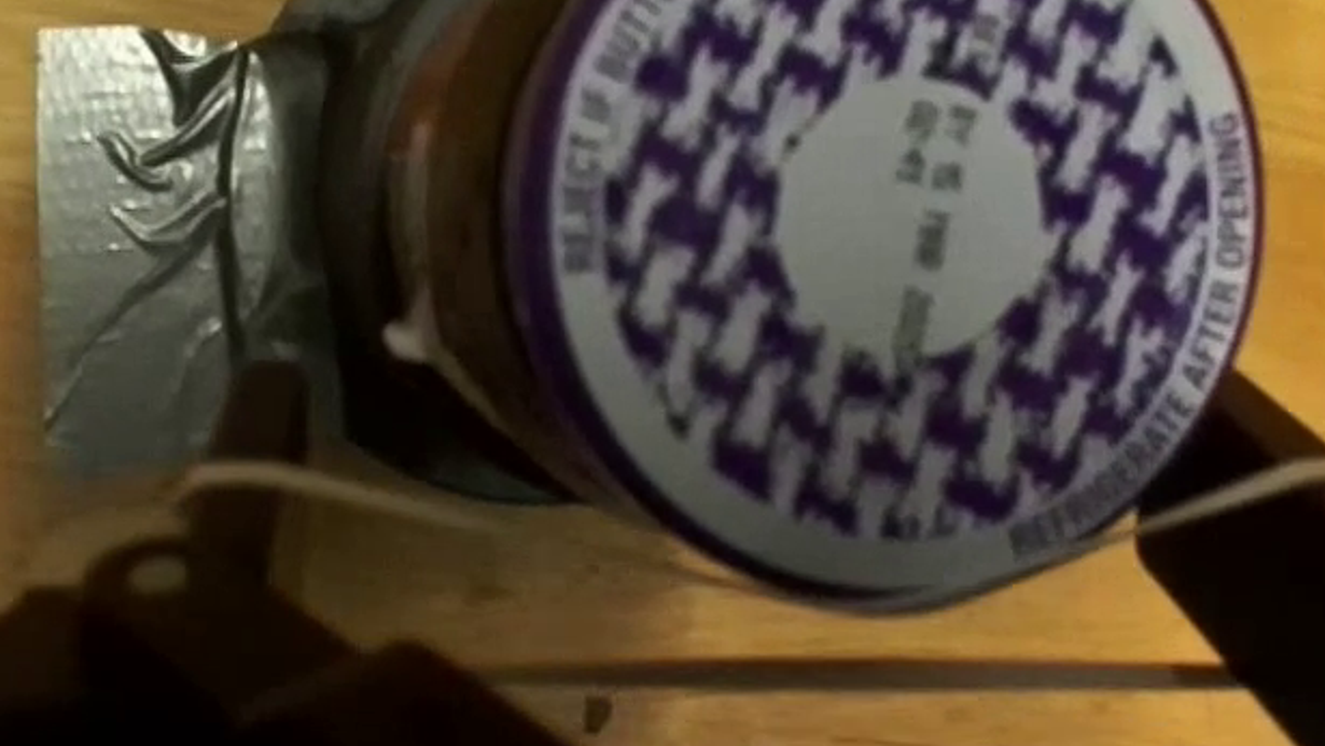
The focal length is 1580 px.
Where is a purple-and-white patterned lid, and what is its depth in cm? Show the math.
Position in the image: (882, 184)
Endpoints: (565, 15), (1206, 400)
Size in pixels = sqrt((1206 - 565)**2 + (400 - 15)**2) = 748 px
True size ~ 6.6 cm
Depth = focal length * true size / size in pixels = 1580 * 6.6 / 748 = 13.9 cm
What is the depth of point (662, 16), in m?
0.128
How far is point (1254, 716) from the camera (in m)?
0.290
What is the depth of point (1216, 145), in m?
0.138
